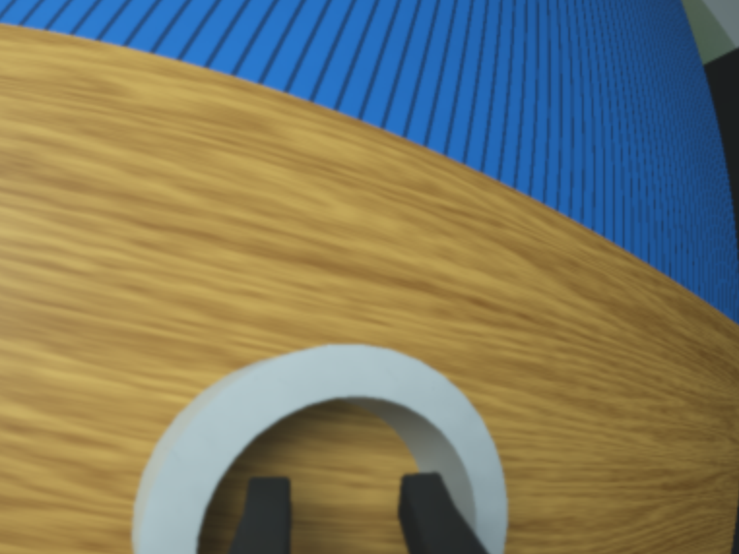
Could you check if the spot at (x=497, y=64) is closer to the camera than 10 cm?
No.
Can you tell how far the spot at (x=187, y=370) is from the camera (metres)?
Around 0.118 m.
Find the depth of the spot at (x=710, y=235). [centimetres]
Around 31.0 cm.
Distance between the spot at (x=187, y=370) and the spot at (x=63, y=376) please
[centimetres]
Around 3.2 cm.
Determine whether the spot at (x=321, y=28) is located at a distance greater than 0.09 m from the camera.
Yes.
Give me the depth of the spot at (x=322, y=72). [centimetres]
Around 16.3 cm.
